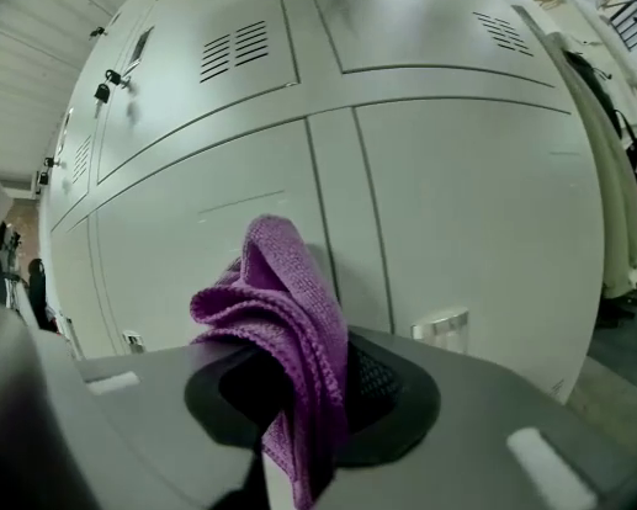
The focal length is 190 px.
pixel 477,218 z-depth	9.9 cm
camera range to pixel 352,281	11.5 cm
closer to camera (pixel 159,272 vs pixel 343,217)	pixel 343,217
